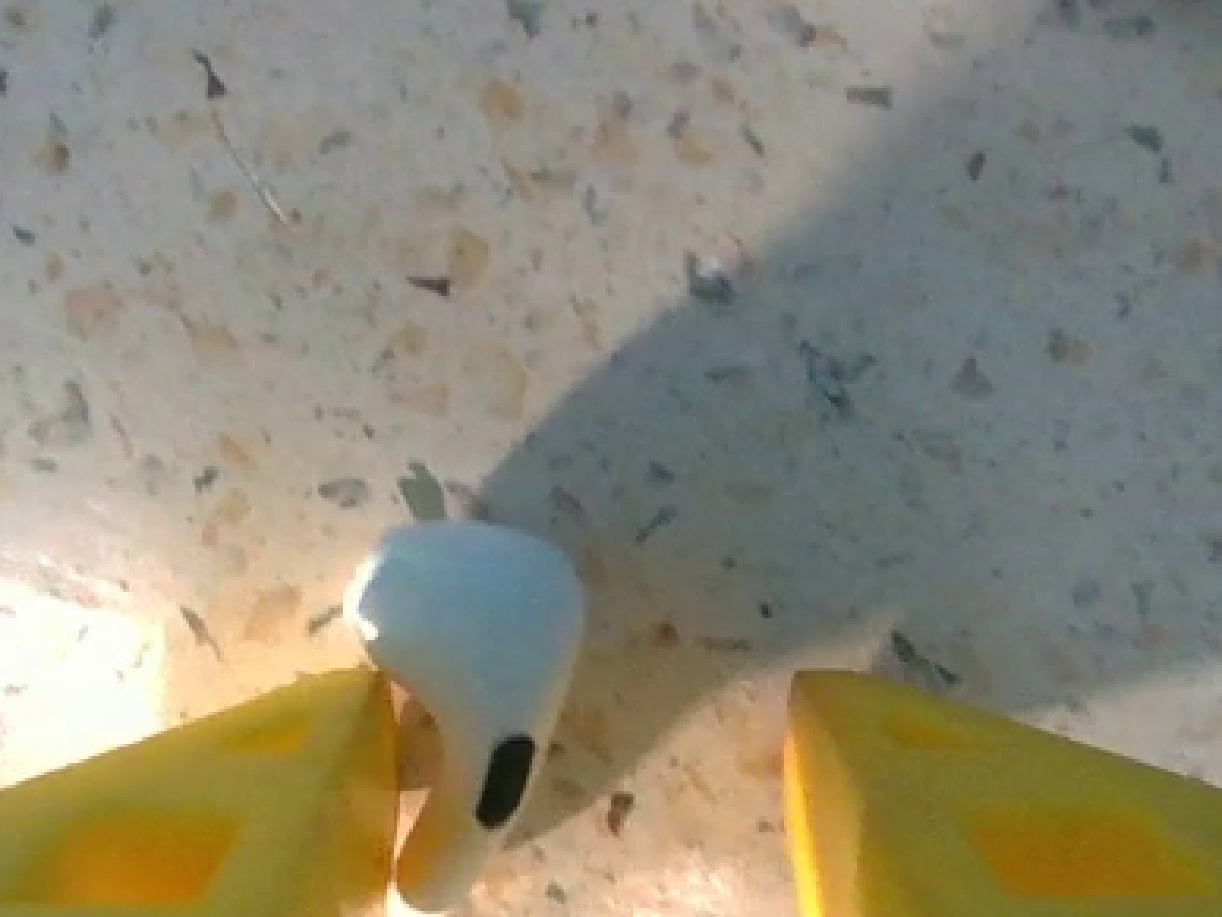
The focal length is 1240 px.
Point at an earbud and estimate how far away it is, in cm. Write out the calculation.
Location: (461, 609)
Endpoints: (450, 523), (500, 844)
Apparent size = √((500 − 450)² + (844 − 523)²) = 325 px
Real size ≈ 2.3 cm
Distance = focal length × real size ÷ apparent size = 1240 × 2.3 ÷ 325 = 8.8 cm
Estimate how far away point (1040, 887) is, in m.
0.072
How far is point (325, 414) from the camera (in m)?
0.091
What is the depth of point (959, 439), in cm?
9.3
